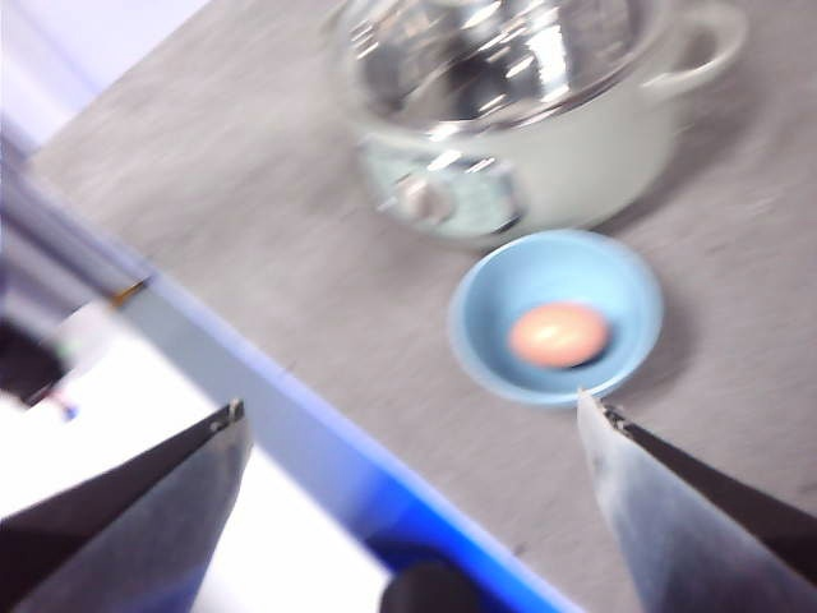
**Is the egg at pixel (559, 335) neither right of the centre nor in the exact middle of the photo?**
no

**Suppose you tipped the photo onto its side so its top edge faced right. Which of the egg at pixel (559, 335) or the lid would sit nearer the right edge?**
the lid

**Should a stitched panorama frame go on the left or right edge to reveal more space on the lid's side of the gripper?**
right

